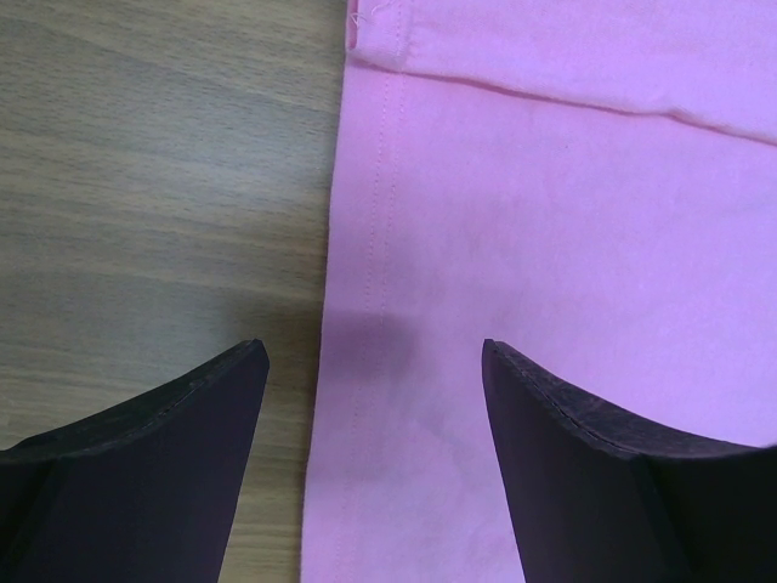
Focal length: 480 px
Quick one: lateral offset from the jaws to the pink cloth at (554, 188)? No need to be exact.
68 mm right

